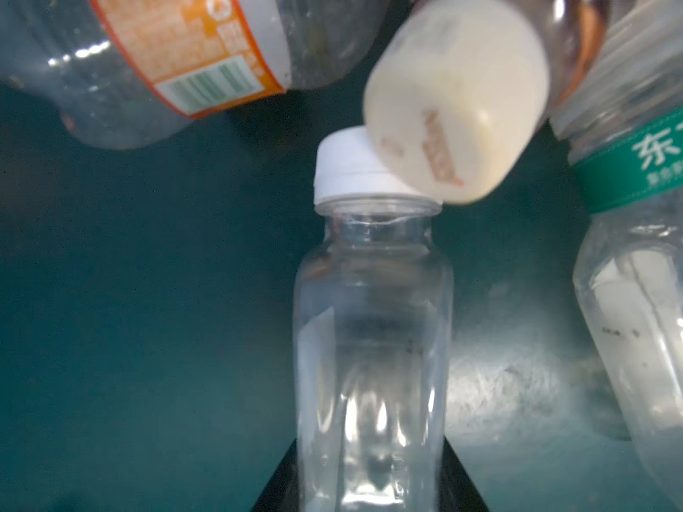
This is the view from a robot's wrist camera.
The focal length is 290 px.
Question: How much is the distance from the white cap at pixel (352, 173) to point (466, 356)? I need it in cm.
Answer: Around 11.0 centimetres

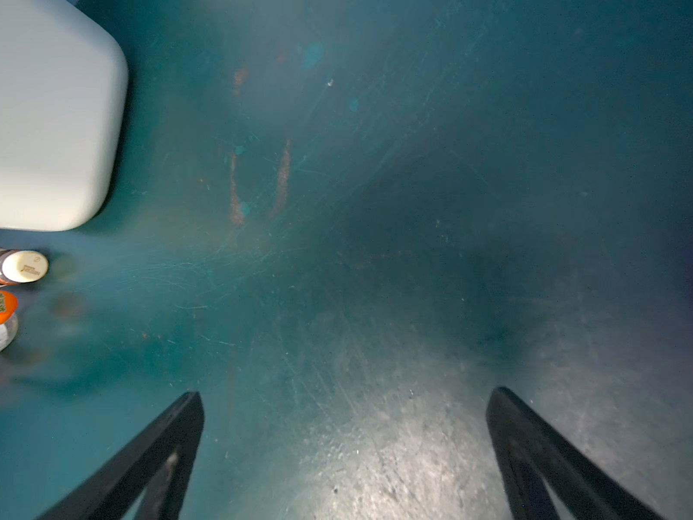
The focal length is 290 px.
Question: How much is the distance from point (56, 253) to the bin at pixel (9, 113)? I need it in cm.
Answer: Around 16.9 centimetres

